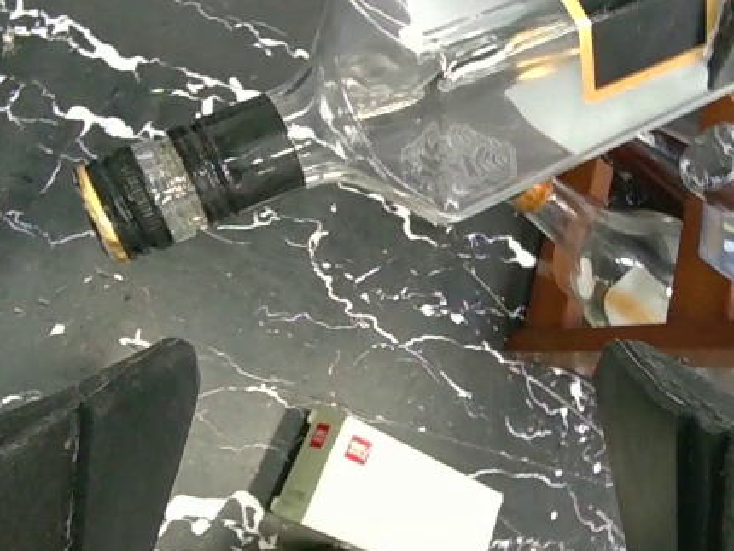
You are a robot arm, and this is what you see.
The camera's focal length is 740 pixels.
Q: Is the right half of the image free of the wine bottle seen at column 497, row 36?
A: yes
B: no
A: B
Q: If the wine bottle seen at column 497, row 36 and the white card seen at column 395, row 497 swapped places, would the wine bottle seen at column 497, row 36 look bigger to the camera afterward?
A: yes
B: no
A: B
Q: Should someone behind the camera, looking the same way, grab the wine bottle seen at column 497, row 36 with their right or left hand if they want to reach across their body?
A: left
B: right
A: A
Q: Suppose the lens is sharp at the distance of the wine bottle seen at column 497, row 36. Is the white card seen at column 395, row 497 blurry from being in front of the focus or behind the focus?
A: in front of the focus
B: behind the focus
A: B
